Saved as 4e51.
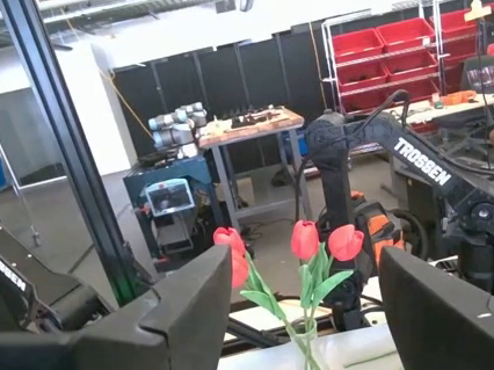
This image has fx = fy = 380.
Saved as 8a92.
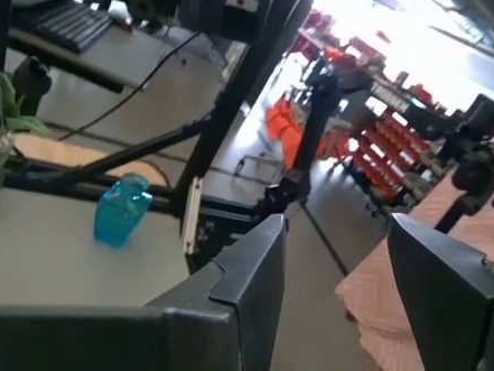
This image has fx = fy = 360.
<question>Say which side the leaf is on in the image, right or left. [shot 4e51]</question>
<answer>right</answer>
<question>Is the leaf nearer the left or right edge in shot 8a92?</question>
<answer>left</answer>
